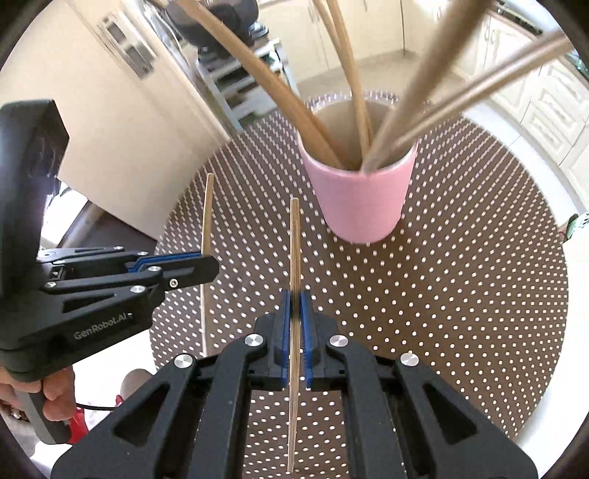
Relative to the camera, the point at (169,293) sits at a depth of 25.4 centimeters.
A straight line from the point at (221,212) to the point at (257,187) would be 5.4 centimeters long.
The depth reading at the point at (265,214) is 24.9 centimeters.
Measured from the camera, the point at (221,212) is 27.1 centimeters away.
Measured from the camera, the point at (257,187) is 26.7 centimeters away.
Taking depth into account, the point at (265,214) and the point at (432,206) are 18.1 centimeters apart.
